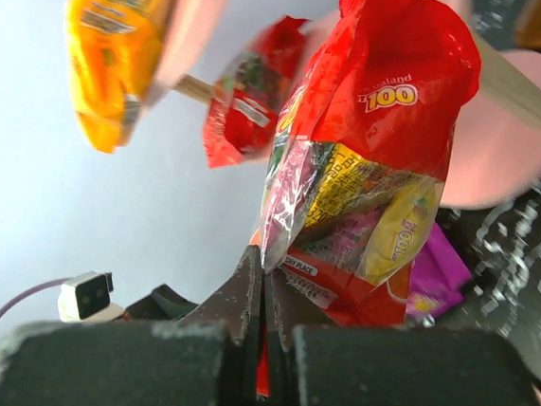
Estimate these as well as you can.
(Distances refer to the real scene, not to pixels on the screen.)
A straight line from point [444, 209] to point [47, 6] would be 635 mm long.
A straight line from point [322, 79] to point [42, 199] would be 677 mm long.
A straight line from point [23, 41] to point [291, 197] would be 636 mm long.
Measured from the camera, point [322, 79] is 118 mm away.
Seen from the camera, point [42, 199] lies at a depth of 648 mm.
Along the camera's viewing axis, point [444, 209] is 447 mm out.
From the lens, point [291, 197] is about 118 mm away.
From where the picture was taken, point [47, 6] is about 558 mm away.
